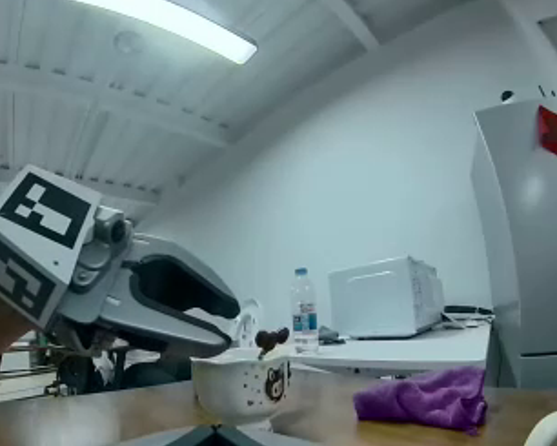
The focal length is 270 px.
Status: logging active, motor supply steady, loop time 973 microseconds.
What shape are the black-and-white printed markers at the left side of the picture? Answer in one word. Square
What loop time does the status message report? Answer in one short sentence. The loop time is 973 microseconds.
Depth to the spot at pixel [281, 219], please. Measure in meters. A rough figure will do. 2.4 metres.
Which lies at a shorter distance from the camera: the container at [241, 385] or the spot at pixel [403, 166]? The container at [241, 385].
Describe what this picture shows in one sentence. A grey gripper with black-and-white markers reaches in from the left near a white cup with an animal face, with a purple cloth on the wooden table and a bottle, a boxy white appliance and a grey fridge behind.
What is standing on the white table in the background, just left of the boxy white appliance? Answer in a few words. A clear plastic bottle
